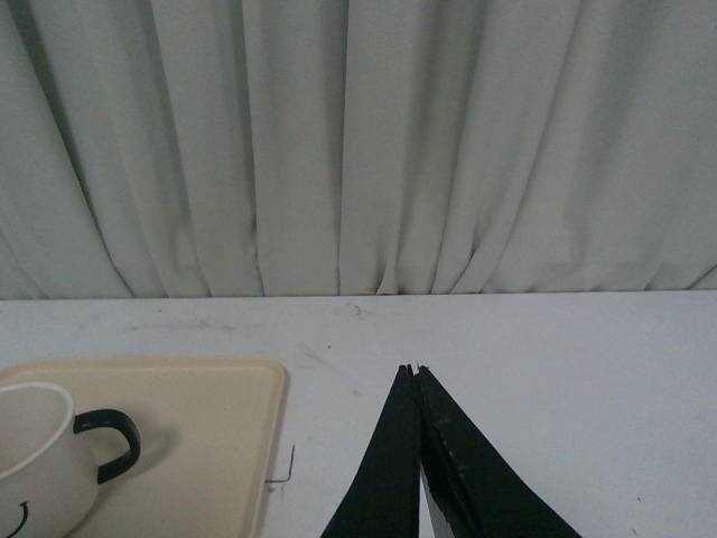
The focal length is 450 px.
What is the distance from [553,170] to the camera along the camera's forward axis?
1.628 feet

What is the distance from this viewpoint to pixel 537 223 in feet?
1.764

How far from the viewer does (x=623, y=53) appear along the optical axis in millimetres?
428

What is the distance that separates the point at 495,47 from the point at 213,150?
294 millimetres

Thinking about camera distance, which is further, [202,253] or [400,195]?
[202,253]

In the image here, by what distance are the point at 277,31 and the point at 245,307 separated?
0.335 m

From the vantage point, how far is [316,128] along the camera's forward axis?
46.2 cm

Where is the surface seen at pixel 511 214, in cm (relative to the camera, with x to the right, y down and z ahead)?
(17.7, -6.9, 51.6)

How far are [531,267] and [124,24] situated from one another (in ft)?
1.715

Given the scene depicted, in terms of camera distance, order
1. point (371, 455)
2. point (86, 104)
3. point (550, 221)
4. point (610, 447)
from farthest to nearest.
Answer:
point (550, 221), point (86, 104), point (610, 447), point (371, 455)

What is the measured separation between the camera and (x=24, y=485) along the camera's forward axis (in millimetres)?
281

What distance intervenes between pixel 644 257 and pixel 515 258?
0.170 metres

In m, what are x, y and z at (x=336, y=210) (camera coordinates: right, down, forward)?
(-0.026, -0.075, 0.519)

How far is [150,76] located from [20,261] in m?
0.316

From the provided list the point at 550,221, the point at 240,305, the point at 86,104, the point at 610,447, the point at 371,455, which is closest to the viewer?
the point at 371,455

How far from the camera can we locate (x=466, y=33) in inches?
16.80

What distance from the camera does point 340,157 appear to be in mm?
485

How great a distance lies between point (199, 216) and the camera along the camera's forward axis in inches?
20.19

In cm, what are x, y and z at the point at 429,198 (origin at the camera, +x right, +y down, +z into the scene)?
(8.2, -8.8, 52.0)

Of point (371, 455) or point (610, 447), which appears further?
point (610, 447)

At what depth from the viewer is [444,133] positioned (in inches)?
18.91

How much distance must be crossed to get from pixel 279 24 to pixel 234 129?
0.110 m

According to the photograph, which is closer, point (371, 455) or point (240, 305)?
point (371, 455)
